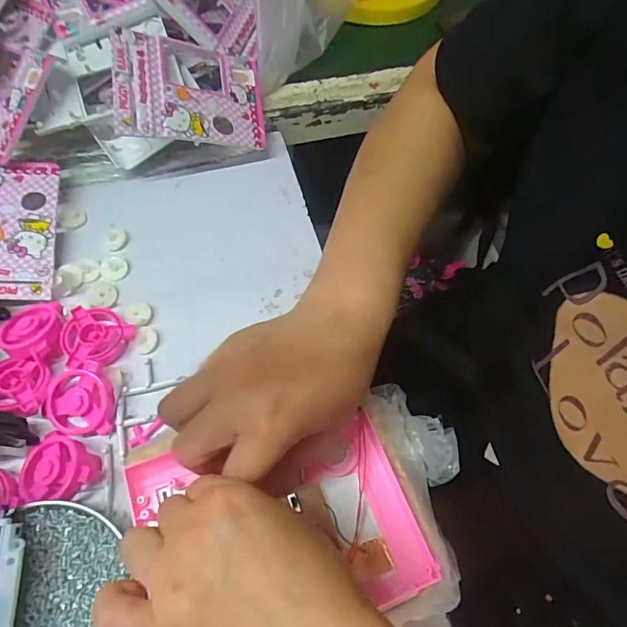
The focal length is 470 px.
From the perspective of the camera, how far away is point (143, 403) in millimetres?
368

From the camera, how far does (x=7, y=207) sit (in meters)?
0.422

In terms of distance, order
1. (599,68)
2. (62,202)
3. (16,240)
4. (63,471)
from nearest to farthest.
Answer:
(599,68) → (63,471) → (16,240) → (62,202)

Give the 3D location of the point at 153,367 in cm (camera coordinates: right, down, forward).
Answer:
(-12.9, 4.4, 38.4)

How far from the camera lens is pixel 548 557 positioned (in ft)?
1.228

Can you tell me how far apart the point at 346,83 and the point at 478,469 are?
1.390ft

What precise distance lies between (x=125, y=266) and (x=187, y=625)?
30.3 centimetres

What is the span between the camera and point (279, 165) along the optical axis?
0.489 m

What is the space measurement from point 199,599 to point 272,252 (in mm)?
297

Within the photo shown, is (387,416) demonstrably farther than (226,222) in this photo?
No

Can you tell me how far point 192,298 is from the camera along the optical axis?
414mm

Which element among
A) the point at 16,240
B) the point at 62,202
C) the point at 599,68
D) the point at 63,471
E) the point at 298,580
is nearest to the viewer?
the point at 298,580

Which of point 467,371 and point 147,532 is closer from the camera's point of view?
point 147,532

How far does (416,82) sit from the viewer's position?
1.192ft

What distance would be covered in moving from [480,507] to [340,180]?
0.403m

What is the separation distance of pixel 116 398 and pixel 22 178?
235 mm

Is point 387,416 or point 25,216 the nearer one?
point 387,416

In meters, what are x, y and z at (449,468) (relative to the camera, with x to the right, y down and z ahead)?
(0.095, 0.108, 0.328)

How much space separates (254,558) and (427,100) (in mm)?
316

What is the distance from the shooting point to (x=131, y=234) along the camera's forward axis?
0.444 metres

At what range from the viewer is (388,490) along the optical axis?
0.309 m

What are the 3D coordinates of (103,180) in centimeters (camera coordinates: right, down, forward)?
(-20.9, -13.3, 47.2)

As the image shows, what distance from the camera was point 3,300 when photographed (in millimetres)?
392
